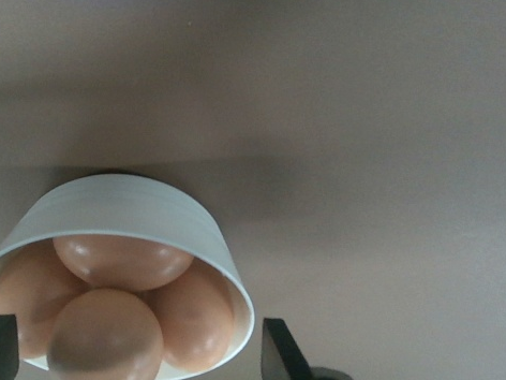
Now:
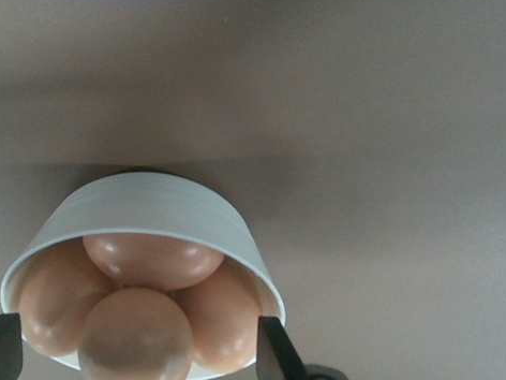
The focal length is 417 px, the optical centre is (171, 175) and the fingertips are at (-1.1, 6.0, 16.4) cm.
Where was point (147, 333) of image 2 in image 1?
[115, 334]
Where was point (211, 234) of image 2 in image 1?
[180, 236]
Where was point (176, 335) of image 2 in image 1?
[145, 336]
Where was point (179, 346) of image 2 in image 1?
[148, 346]
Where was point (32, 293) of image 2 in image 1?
[3, 295]
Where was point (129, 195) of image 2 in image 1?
[99, 197]
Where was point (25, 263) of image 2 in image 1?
out of view
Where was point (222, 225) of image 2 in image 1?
[192, 227]
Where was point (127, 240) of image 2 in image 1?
[96, 242]
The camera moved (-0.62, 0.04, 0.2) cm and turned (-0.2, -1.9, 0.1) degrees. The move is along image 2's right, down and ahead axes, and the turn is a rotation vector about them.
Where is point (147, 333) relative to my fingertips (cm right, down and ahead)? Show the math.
Same point in image 1: (115, 334)
Lens distortion: small
With the camera's turn undone = (115, 334) rotated by (0.2, 1.9, -0.1) degrees = (129, 332)
Shift in x = 129 - 147 = -18 px
Pixels from centre = 129 - 171 = -42 px
Depth = (focal length * move right - pixels from centre * move ahead) / shift = (417 * (-0.62) - (-42) * 0.2) / (-18) = (-258.54 - (-8.4)) / (-18) = -250.14 / (-18) = 13.9 cm
Right of the camera = (x - centre x) * depth / focal length = (147 - 171) * 13.9 / 417 = -0.8 cm
Down from the camera = (y - centre y) * depth / focal length = (333 - 175) * 13.9 / 417 = 5.3 cm
Offset = (right, down, depth) - fingertips = (-0.8, 5.3, 13.9) - (-1.1, 6.0, 16.4) = (0.3, -0.7, -2.5) cm
Would closing now pinch that exact spot? yes
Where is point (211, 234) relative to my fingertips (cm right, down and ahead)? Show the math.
Same point in image 1: (180, 236)
Lens distortion: small
With the camera's turn undone = (180, 236) rotated by (0.2, 1.9, -0.1) degrees = (194, 235)
Shift in x = 194 - 211 = -17 px
Pixels from centre = 194 - 171 = 23 px
Depth = (focal length * move right - pixels from centre * move ahead) / shift = (417 * (-0.62) - 23 * 0.2) / (-17) = (-258.54 - 4.6) / (-17) = -263.14 / (-17) = 15.5 cm
Right of the camera = (x - centre x) * depth / focal length = (211 - 171) * 15.5 / 417 = 1.5 cm
Down from the camera = (y - centre y) * depth / focal length = (234 - 175) * 15.5 / 417 = 2.2 cm
Offset = (right, down, depth) - fingertips = (1.5, 2.2, 15.5) - (-1.1, 6.0, 16.4) = (2.6, -3.8, -0.9) cm
Would closing now pinch that exact spot? no
